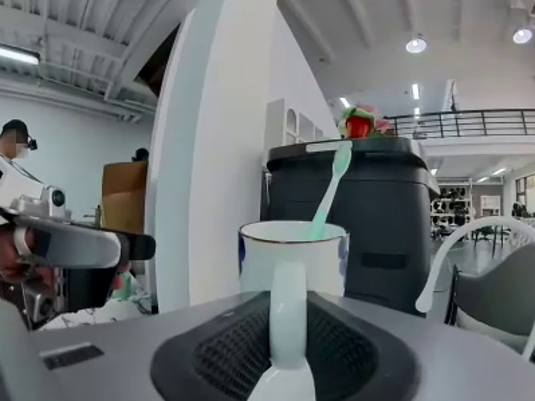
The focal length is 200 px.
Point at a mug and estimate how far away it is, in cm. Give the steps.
Pixel: (291, 251)
Edge pixels: (244, 254), (346, 259)
Apparent size = √((346 − 244)² + (259 − 254)²) = 102 px
Real size ≈ 6.2 cm
Depth = focal length × real size / apparent size = 200 × 6.2 / 102 = 12.2 cm
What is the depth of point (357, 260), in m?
0.530
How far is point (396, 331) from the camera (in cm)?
6.4
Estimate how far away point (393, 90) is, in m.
5.185
